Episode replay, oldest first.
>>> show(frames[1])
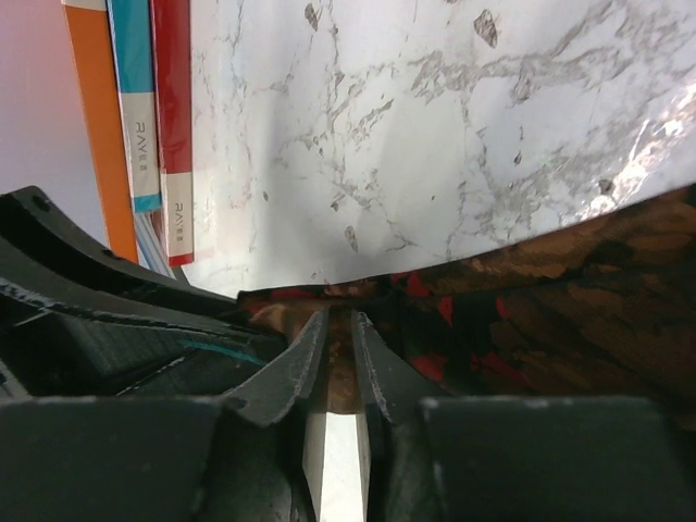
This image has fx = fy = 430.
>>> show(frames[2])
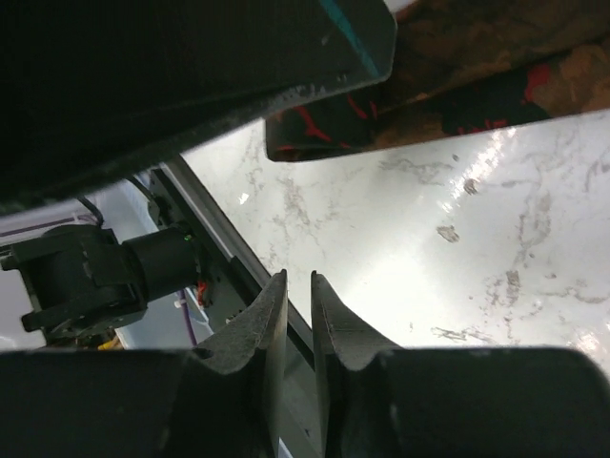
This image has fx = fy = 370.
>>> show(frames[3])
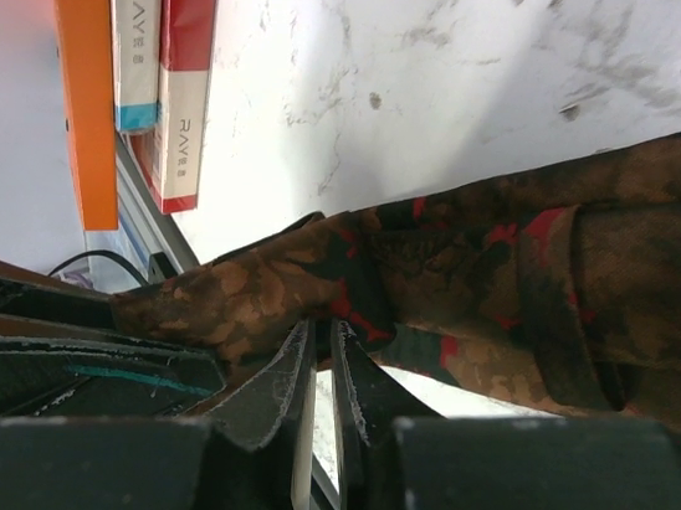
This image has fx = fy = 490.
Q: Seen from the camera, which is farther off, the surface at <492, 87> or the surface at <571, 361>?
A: surface at <492, 87>
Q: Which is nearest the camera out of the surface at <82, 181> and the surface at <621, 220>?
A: surface at <621, 220>
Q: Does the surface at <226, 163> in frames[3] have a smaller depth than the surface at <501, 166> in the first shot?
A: no
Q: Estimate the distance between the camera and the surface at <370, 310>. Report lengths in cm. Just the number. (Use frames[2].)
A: 23.0
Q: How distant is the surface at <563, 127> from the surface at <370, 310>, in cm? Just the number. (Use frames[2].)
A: 14.0
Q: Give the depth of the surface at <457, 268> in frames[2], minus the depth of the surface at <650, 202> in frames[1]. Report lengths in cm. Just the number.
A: 9.2
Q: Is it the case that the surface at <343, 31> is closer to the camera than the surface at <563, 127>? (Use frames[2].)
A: yes
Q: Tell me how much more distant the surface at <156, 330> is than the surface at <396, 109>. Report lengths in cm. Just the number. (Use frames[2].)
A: 39.0
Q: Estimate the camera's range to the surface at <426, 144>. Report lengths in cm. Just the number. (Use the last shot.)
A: 14.6
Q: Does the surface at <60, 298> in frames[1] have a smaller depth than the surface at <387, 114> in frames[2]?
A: yes
